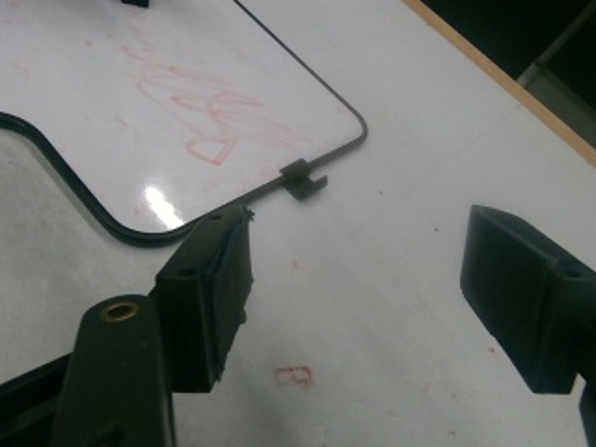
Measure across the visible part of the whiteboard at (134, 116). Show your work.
Actual size ≈ 17.4 cm
Edge pixels: (10, 116), (358, 116)
Apparent size = 358 − 10 = 348 px
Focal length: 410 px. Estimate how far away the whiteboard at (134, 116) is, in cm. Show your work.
Depth = focal length × actual size ÷ apparent size = 410 × 17.4 ÷ 348 = 20.5 cm
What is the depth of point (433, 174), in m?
0.254
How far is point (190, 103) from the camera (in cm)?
19.8
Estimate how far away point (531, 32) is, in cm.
143.9
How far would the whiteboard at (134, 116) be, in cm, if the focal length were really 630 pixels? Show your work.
Depth = focal length × actual size ÷ apparent size = 630 × 17.4 ÷ 348 = 31.5 cm
